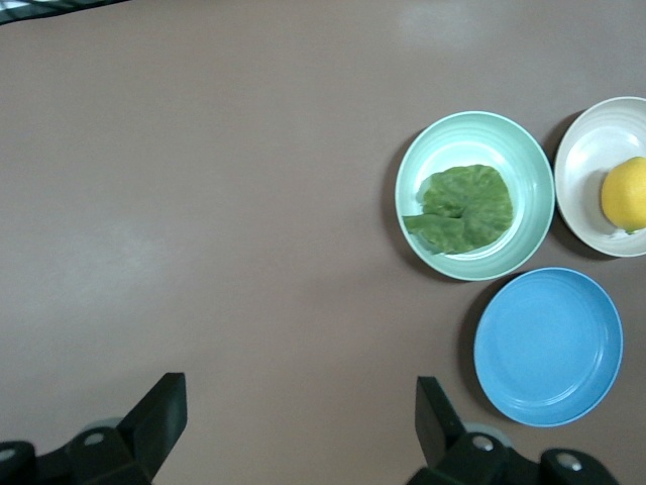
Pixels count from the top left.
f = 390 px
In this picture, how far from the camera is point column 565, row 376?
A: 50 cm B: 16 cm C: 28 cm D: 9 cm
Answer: A: 50 cm
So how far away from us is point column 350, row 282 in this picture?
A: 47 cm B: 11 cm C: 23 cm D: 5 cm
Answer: A: 47 cm
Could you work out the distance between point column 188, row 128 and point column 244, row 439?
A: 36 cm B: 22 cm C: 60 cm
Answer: A: 36 cm
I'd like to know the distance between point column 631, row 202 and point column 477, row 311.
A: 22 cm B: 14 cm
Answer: A: 22 cm
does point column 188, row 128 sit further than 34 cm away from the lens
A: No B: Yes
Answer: B: Yes
